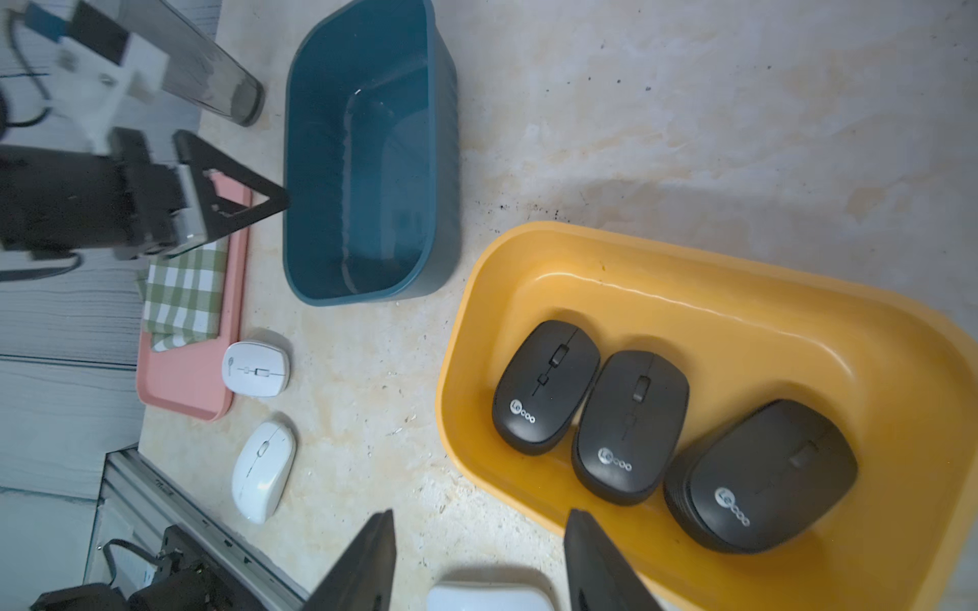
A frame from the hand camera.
**Question:** L/R offset to the matte black mouse at pixel column 548, row 374 from the tips, in millimetres? Answer in a sentence.
**Answer:** Lining my fingers up with the matte black mouse at pixel column 548, row 374 takes a sideways move of 44 millimeters right.

**Question:** Side offset from my fingertips to the blue bin at pixel column 372, row 240, in millimetres? Answer in a sentence.
**Answer:** The left/right displacement of the blue bin at pixel column 372, row 240 relative to the tool tip is 114 millimeters left.

**Question:** Is the yellow plastic box at pixel column 765, row 332 on the left or right of the gripper as seen in the photo? Answer in a sentence.
**Answer:** The yellow plastic box at pixel column 765, row 332 lies to the gripper's right.

**Question:** how much further does the gripper need to advance to be level with the blue bin at pixel column 372, row 240
Measure in millimetres. Answer in a sentence.
**Answer:** The blue bin at pixel column 372, row 240 lies ahead of the gripper tips, along the gripper axis, by 277 millimeters.

